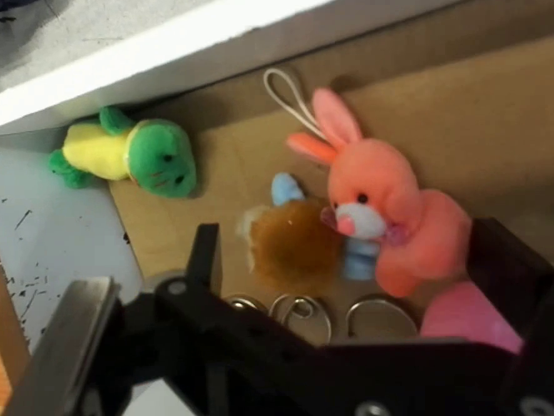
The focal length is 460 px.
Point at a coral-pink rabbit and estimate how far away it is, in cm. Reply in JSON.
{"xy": [425, 228], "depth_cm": 17.5}
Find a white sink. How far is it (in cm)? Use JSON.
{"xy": [187, 47], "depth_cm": 13.8}
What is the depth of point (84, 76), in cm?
15.9
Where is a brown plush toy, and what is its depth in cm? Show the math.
Pixel: (297, 247)
Edges: (249, 255), (345, 241)
Apparent size = sqrt((345 - 249)**2 + (255 - 241)**2) = 97 px
Physical size ~ 4.5 cm
Distance = focal length * physical size / apparent size = 460 * 4.5 / 97 = 21.3 cm
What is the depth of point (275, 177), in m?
0.213
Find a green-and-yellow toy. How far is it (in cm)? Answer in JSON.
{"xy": [137, 153], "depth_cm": 21.0}
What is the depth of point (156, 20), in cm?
80.2
